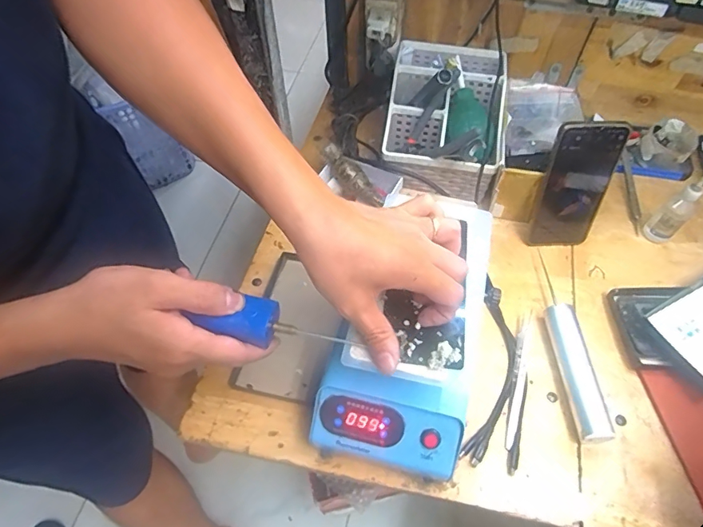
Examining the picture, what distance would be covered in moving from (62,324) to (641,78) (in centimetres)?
73.8

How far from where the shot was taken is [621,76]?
0.62m

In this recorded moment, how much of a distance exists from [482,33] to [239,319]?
53.2 cm

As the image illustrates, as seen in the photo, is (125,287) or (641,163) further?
(641,163)

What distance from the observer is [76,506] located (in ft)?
3.45

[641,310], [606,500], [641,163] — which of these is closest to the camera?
[606,500]

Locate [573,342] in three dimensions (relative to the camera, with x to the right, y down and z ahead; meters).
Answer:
(0.240, 0.085, 0.474)

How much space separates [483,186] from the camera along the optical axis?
1.894 feet

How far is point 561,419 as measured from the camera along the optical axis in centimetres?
45.2

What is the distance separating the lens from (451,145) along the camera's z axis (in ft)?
1.75

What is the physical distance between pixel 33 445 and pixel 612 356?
67.2 cm

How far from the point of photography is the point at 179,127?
0.33 meters

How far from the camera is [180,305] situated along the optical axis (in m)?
0.32

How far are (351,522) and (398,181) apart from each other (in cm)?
80.3

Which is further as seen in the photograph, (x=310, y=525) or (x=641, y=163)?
(x=310, y=525)

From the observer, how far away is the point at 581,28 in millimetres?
582

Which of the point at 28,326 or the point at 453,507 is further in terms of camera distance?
the point at 453,507

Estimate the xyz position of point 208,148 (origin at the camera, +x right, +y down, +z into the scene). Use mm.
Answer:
(-101, -82, 329)

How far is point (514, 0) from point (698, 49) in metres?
0.25

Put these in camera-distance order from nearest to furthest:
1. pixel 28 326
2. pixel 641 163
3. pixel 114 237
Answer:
pixel 28 326 → pixel 114 237 → pixel 641 163

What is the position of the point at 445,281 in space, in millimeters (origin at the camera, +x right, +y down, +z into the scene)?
(73, 14, 343)

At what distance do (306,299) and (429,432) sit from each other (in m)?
0.22

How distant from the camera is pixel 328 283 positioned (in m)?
0.33
